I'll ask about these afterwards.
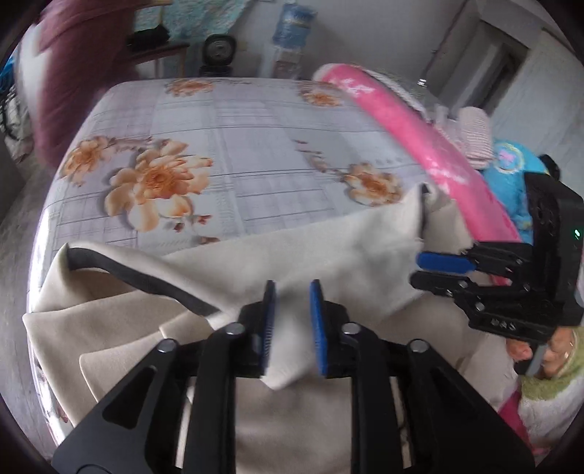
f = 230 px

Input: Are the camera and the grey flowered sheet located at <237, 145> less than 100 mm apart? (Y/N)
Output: N.
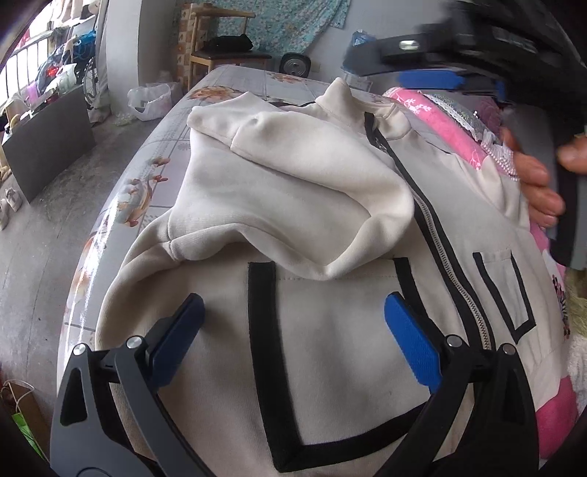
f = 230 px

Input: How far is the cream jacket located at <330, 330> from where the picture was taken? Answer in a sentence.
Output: The distance between the lens and the cream jacket located at <330, 330> is 120 mm.
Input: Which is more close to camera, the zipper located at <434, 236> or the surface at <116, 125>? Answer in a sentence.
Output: Between the zipper located at <434, 236> and the surface at <116, 125>, the one more in the foreground is the zipper located at <434, 236>.
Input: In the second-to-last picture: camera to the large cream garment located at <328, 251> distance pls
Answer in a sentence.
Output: From where the picture was taken, the large cream garment located at <328, 251> is about 170 mm away.
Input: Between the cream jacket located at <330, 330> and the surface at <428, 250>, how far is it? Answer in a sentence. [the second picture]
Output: The distance separating the surface at <428, 250> and the cream jacket located at <330, 330> is roughly 126 mm.
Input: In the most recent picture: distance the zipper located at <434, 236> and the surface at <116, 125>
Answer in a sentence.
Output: A straight line from the zipper located at <434, 236> to the surface at <116, 125> would be 1683 mm long.
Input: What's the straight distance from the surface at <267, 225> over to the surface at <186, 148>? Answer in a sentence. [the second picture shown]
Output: From the surface at <267, 225> to the surface at <186, 148> it is 142 mm.
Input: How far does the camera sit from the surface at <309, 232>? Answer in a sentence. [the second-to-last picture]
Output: The distance between the lens and the surface at <309, 232> is 186 mm.
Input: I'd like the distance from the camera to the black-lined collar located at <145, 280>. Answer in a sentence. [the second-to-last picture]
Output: The camera sees the black-lined collar located at <145, 280> at a depth of 113 mm.
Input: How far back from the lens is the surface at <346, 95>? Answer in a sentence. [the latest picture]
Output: From the lens, the surface at <346, 95> is about 288 mm away.
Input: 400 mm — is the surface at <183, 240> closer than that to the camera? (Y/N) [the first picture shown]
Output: Y.
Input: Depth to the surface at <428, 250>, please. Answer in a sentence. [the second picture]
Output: Looking through the camera, the surface at <428, 250> is about 182 mm away.
